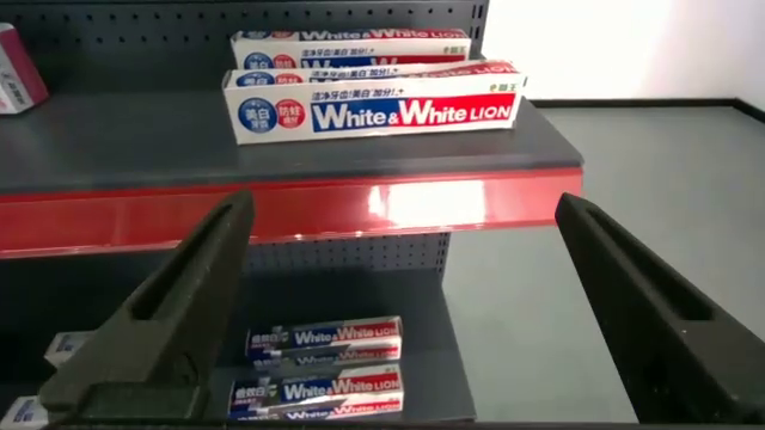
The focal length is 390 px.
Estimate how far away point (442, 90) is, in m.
0.283
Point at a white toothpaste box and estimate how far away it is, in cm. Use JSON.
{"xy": [267, 49], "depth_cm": 34.1}
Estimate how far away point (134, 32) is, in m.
0.452
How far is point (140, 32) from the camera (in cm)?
45.3
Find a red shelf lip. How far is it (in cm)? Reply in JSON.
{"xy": [141, 219], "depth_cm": 25.4}
